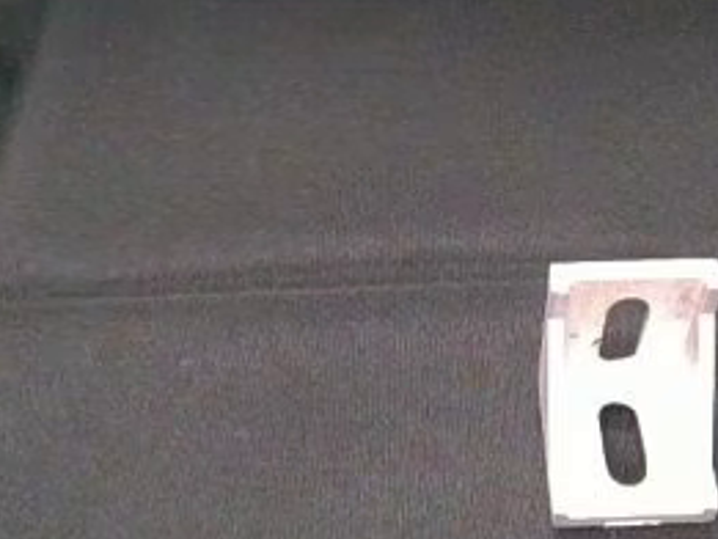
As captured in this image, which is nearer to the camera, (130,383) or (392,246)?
(130,383)

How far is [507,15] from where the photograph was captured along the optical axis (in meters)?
0.342

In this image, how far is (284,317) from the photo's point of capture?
0.267m

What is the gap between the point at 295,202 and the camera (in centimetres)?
29.3

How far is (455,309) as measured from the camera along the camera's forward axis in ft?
0.875

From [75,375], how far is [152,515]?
4.4cm

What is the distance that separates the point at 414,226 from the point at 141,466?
0.311 ft

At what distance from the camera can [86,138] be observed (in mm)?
312

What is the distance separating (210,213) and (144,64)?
0.066 meters

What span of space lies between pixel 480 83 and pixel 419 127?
0.026 m

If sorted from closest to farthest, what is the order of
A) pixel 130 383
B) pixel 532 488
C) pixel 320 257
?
pixel 532 488, pixel 130 383, pixel 320 257

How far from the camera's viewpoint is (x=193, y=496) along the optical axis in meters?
0.235

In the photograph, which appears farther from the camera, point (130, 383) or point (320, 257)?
point (320, 257)

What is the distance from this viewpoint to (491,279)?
0.273 meters

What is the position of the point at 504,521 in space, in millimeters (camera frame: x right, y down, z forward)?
(31, 54, 228)

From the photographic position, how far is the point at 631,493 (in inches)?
8.78

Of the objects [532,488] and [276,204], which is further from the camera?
[276,204]

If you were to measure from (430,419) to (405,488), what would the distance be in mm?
19

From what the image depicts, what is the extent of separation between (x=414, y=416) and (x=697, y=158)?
11.6 cm

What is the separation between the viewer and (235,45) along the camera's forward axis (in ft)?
1.104

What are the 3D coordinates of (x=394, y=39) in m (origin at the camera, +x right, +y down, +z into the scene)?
(0.011, -0.068, 0.336)

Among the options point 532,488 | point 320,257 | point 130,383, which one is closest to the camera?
point 532,488

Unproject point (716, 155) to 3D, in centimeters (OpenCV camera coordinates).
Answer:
(9.8, -3.1, 29.9)
